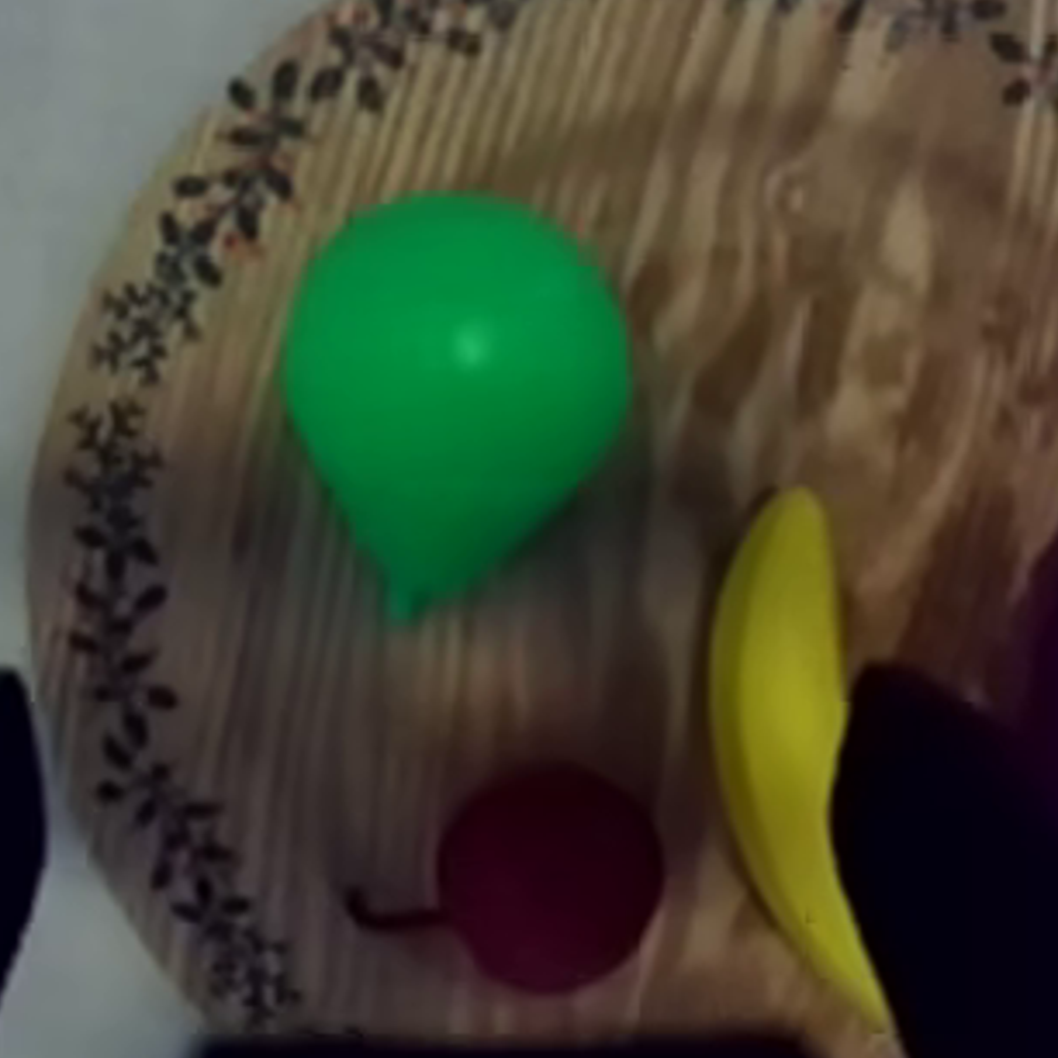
Prompt: what depth is the board at
Response: It's 29.2cm away.

Prompt: What distance is there between the board near [886, 195] and the pear near [454, 371]?
Response: About 12.1cm.

Prompt: Before I do anything, I need to know how wide the pear is.
Response: Around 6.7cm, I'd say.

Prompt: the depth at the pear?
Response: Around 24.6cm.

Prompt: Say the depth of the red fruit.
Response: Approximately 26.9cm.

